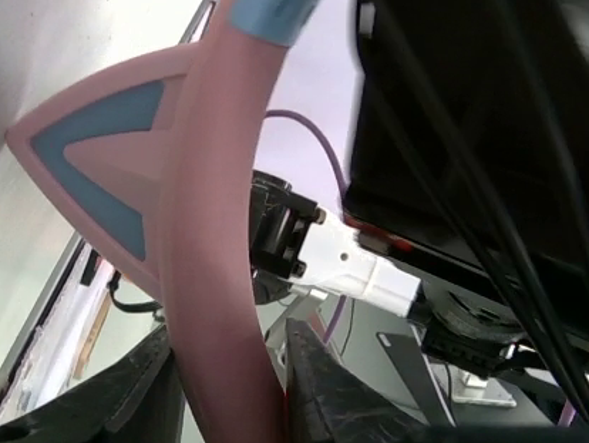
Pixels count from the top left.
does the pink cat ear at column 103, row 155 sit further than 2 inches away from the lens
Answer: yes
Please give distance of the spot at column 77, row 198 from the pink headband at column 225, row 349. I need it in inches.
Answer: approximately 2.0 inches
Looking at this photo, what's the depth of the pink headband at column 225, row 349, in inches?
Answer: approximately 4.5 inches
From where this photo was taken, how far away is the spot at column 225, row 382, in inches?
Answer: approximately 4.5 inches
Determine the distance from the spot at column 225, row 382 to the pink cat ear at column 103, row 155. I need it in inches.
Answer: approximately 2.3 inches
Is the spot at column 383, row 90 less than 9 inches away from where the picture was taken?
Answer: yes
